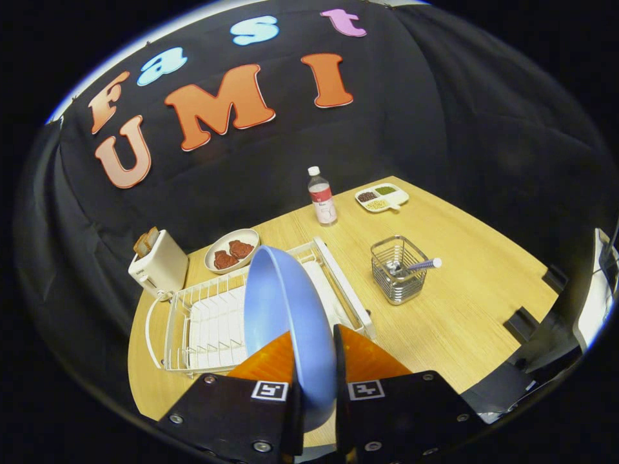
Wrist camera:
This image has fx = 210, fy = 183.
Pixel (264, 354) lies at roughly 92 millimetres from the camera.
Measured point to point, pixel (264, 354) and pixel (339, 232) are 516 millimetres apart.
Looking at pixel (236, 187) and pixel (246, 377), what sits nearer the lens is pixel (246, 377).
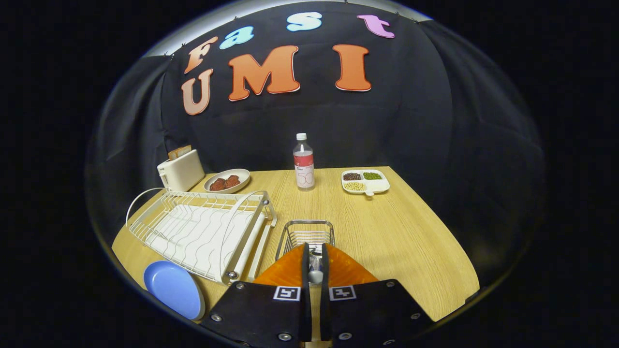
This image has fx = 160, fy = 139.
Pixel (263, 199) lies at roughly 323 millimetres from the camera.
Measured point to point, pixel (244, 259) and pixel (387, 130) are 724 millimetres apart.
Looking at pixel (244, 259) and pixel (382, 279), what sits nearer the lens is pixel (382, 279).
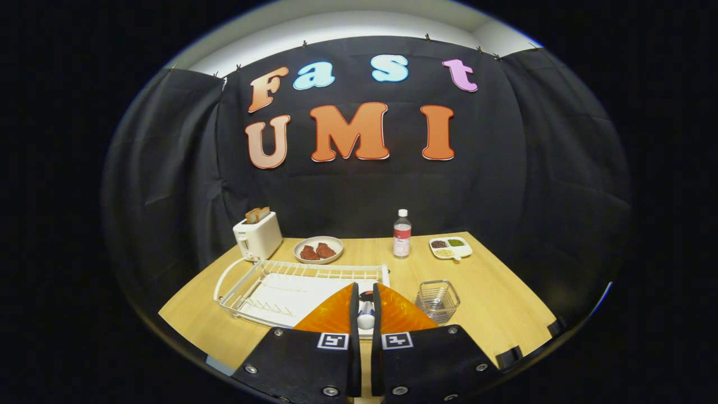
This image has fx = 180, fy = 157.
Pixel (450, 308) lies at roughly 269 millimetres from the camera.
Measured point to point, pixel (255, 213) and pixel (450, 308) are 689 millimetres apart.
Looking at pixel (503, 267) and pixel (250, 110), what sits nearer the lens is pixel (503, 267).
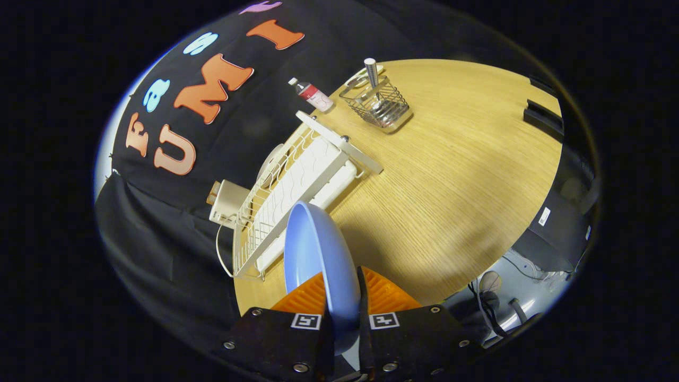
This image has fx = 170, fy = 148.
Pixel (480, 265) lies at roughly 117 millimetres from the camera.
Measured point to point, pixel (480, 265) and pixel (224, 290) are 1123 millimetres apart.
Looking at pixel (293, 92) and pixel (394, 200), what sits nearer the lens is pixel (394, 200).
